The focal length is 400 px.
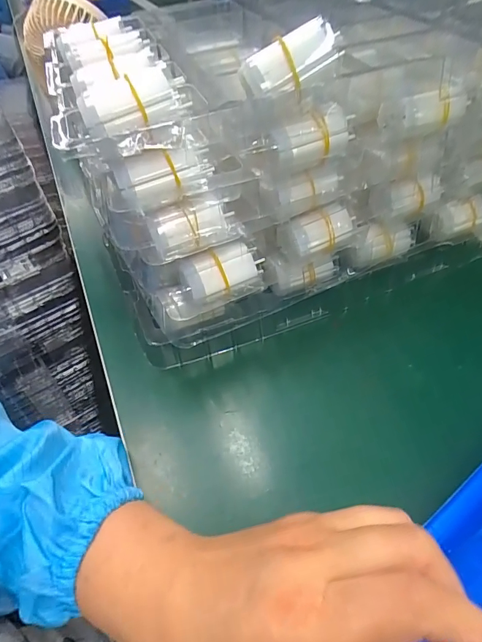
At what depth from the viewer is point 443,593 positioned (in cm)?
14.6

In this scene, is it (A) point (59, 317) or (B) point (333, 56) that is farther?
(A) point (59, 317)

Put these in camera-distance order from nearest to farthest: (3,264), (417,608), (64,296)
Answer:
(417,608) < (3,264) < (64,296)

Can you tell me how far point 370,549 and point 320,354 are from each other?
23.7cm

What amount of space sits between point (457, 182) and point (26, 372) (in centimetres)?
65.4

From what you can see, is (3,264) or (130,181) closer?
(130,181)

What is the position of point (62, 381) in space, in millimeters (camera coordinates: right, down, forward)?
(-314, 107, 713)

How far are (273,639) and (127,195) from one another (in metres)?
0.246

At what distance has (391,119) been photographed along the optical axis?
31.3cm

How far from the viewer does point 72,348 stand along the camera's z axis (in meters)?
0.685

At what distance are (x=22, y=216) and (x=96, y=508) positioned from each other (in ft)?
1.393

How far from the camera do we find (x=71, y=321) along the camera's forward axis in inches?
25.66

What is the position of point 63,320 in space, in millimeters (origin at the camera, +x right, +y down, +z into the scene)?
(-282, 0, 643)

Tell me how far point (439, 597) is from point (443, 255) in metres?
0.324

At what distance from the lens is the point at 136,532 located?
0.211 m

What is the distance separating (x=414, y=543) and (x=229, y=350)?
0.685 ft

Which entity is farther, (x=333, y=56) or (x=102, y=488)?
(x=333, y=56)

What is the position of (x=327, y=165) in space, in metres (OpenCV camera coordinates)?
(0.065, -0.118, 0.305)

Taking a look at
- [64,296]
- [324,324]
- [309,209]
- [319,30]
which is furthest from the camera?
[64,296]

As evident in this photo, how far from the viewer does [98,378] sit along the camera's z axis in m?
0.762

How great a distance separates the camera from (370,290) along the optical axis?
14.79 inches

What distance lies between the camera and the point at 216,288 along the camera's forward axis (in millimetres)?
304

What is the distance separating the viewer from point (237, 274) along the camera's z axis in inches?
12.15
